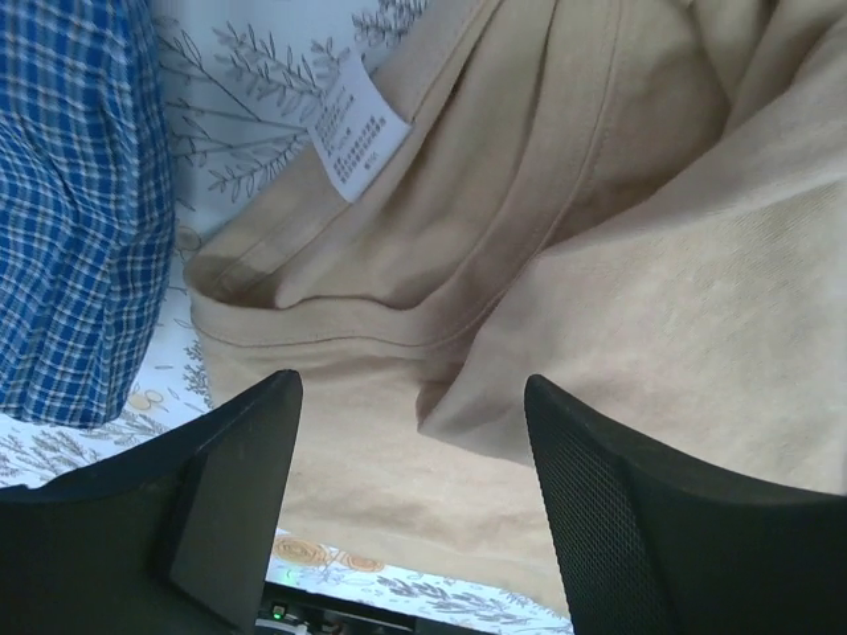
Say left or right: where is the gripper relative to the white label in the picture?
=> Right
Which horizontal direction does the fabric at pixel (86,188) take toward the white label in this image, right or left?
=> Right
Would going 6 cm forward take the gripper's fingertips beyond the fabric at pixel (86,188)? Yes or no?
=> Yes
